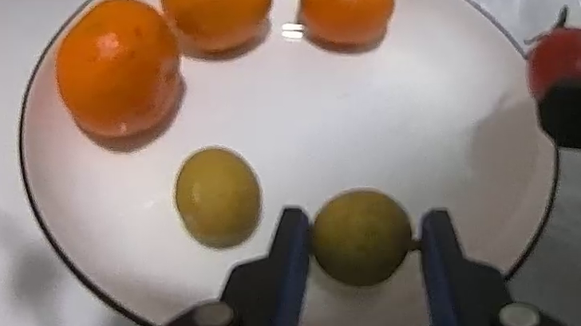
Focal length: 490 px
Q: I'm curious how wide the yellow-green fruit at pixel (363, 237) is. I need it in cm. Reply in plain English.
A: Around 2.4 cm across.
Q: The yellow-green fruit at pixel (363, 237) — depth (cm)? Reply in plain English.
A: It's about 11.1 cm away.
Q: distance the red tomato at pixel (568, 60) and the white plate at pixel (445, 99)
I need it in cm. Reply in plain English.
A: 7.4 cm or so.
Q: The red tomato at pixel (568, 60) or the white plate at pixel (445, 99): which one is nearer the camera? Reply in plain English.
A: The red tomato is the nearer one.
